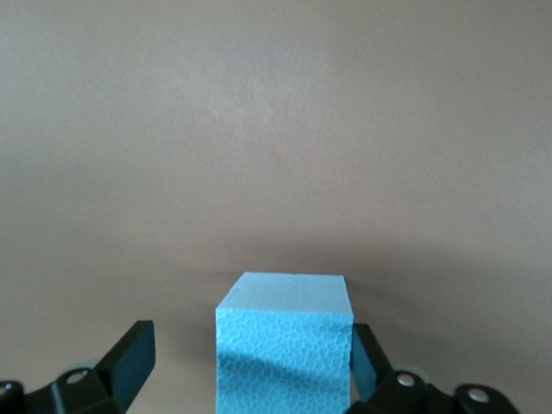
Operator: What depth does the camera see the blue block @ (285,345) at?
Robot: 14.2cm
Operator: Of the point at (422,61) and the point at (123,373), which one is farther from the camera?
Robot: the point at (422,61)
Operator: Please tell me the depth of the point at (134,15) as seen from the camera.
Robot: 20.1cm
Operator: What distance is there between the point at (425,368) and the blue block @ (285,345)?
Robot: 10.8cm
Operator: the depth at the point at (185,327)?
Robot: 21.1cm
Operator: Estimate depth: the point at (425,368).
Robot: 19.7cm
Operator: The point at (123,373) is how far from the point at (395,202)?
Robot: 15.6cm
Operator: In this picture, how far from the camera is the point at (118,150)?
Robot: 20.8cm
